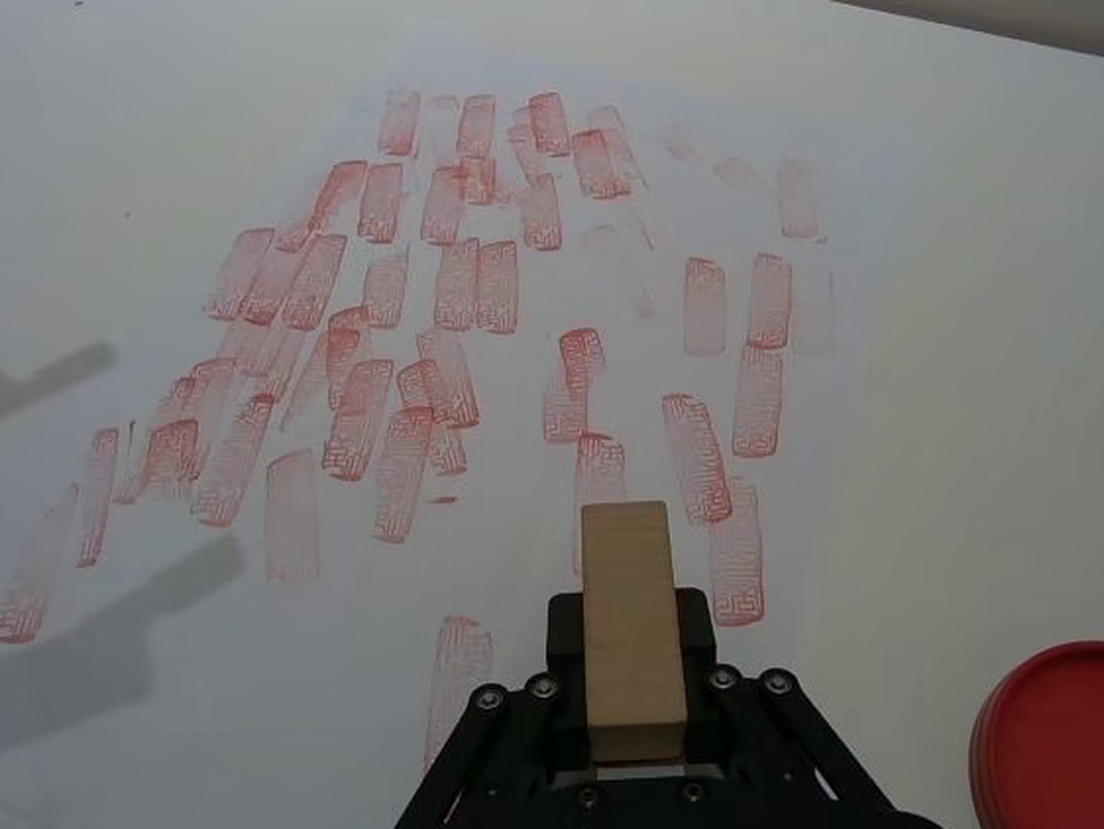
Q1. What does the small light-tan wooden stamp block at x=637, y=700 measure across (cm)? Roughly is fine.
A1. 2 cm

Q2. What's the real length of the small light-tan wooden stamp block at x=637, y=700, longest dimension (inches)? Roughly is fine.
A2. 2 in

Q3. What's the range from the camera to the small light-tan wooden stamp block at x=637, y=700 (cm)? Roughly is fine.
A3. 14 cm

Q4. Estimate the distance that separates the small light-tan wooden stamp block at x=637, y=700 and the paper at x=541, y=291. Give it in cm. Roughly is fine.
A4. 12 cm

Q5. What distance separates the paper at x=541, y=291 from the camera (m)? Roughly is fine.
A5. 0.22 m

